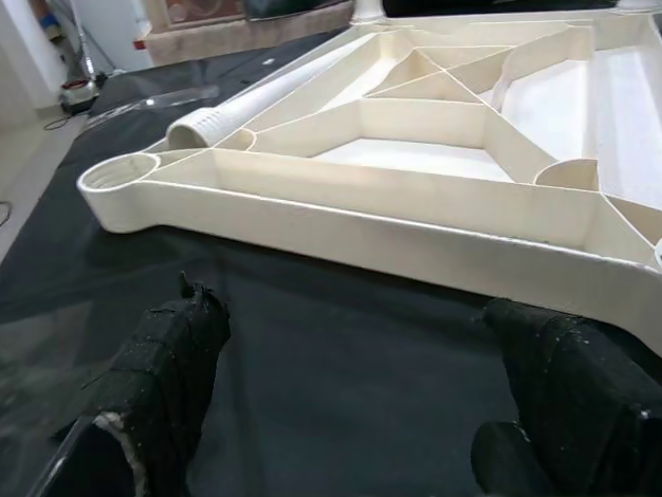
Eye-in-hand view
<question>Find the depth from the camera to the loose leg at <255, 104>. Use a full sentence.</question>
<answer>Looking through the camera, the loose leg at <255, 104> is about 35.4 cm away.</answer>
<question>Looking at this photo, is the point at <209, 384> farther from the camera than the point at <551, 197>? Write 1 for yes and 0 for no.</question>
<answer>0</answer>
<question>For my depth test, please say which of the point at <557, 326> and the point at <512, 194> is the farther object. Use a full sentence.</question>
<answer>Seen from the camera, of the point at <557, 326> and the point at <512, 194> the further one is the point at <512, 194>.</answer>
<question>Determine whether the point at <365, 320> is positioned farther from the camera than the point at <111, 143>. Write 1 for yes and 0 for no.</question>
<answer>0</answer>
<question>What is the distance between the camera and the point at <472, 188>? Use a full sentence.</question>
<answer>Looking through the camera, the point at <472, 188> is about 19.4 cm away.</answer>
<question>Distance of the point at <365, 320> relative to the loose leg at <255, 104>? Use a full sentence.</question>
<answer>Measured point to point, the loose leg at <255, 104> and the point at <365, 320> are 22.9 cm apart.</answer>
